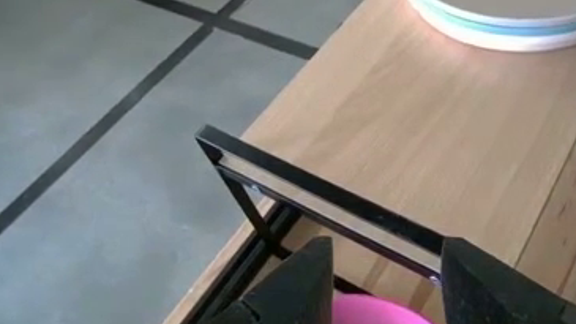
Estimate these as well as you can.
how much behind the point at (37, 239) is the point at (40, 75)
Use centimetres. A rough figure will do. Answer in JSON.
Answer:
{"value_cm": 54}
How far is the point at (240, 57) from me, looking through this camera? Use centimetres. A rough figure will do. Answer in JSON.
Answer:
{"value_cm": 203}
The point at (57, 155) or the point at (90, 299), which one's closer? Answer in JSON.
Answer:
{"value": "point at (90, 299)"}
